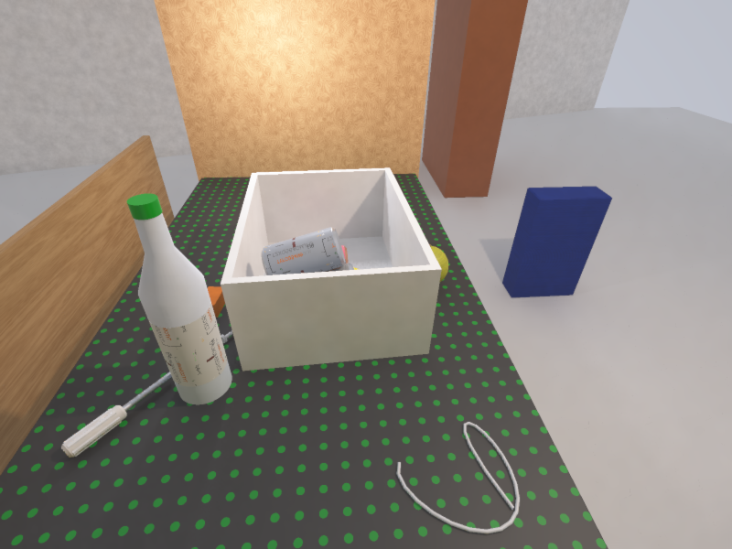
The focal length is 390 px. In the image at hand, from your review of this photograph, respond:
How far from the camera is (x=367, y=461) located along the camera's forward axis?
1.623 ft

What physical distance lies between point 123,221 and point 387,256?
0.70 metres

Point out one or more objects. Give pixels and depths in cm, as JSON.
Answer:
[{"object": "bottle", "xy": [178, 308], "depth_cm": 46.2}, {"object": "screwdriver", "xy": [105, 423], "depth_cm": 51.3}, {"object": "can", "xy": [304, 253], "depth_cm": 60.2}]

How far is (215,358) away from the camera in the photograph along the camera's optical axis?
0.54m

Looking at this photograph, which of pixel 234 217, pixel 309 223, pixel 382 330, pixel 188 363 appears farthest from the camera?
pixel 234 217

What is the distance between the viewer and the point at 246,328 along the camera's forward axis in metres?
0.56

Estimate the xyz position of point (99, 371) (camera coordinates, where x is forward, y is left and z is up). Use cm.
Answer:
(60.8, 41.5, -15.0)

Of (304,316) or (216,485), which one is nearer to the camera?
(216,485)

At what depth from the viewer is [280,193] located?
85.8cm

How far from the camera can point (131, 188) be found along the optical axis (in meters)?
1.06

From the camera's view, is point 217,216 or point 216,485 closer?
point 216,485

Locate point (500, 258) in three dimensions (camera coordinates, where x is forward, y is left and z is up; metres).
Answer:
(2.027, -0.696, 0.083)

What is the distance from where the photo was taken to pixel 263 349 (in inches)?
23.28

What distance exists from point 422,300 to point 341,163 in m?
0.81

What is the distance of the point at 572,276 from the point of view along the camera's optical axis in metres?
1.71

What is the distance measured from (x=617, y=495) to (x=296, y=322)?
1070 mm

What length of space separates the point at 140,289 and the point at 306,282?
19.8 centimetres

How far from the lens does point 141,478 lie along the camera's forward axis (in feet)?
1.56
